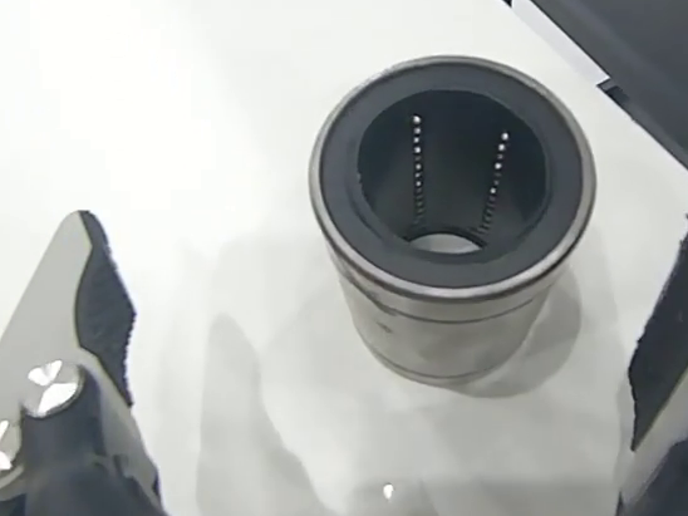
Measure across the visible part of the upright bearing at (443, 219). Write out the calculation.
Physical span ≈ 4.5 cm
Edge pixels: (333, 259), (593, 167)
Span in the image = √((593 - 333)² + (259 - 167)²) = 276 px
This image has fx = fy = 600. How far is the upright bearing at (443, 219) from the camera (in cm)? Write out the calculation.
Depth = focal length · physical span / span in the image = 600 · 4.5 / 276 = 9.8 cm
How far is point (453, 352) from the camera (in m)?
0.123
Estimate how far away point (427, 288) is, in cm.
9.4
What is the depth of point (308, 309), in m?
0.164
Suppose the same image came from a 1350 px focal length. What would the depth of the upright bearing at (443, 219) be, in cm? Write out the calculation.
Depth = focal length · physical span / span in the image = 1350 · 4.5 / 276 = 22.0 cm
